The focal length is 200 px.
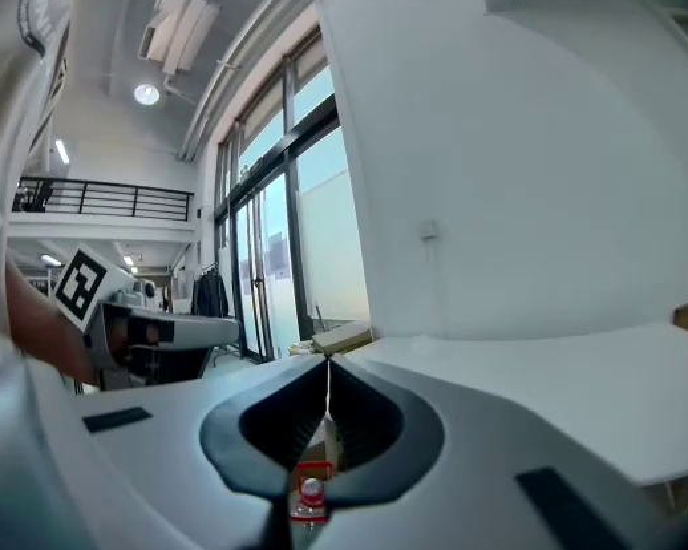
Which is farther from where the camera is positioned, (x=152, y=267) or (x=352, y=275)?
(x=152, y=267)

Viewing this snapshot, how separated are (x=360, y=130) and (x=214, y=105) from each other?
3.866 metres

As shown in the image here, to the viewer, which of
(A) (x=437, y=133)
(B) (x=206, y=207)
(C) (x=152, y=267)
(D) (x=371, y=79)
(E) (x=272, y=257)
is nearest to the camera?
(A) (x=437, y=133)

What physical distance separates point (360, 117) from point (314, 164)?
845 millimetres

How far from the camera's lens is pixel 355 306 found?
61.04 inches

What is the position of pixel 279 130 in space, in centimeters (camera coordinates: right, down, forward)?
(-80.1, -180.7, 208.8)

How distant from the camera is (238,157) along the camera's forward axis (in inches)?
113.79

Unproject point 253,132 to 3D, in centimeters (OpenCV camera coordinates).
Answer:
(-149.3, -234.5, 265.7)

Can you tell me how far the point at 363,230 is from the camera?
3.441ft

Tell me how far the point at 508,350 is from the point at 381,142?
1093mm

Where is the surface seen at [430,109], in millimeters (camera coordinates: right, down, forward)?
(434, -793, 754)

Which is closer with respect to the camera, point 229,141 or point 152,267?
point 229,141

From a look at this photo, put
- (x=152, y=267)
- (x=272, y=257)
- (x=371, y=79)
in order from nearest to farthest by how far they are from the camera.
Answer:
1. (x=371, y=79)
2. (x=272, y=257)
3. (x=152, y=267)

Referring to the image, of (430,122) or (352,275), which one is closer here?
(430,122)

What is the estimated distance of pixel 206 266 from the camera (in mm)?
3299

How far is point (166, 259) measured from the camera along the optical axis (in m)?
4.249

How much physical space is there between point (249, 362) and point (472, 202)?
121.90 inches

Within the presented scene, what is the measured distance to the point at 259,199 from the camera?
234.5cm

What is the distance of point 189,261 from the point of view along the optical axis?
407.5 centimetres

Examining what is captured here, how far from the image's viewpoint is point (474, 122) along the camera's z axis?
648mm

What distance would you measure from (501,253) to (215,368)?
324.3 centimetres

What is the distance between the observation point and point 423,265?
88.6 cm

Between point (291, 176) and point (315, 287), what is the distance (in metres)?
1.158
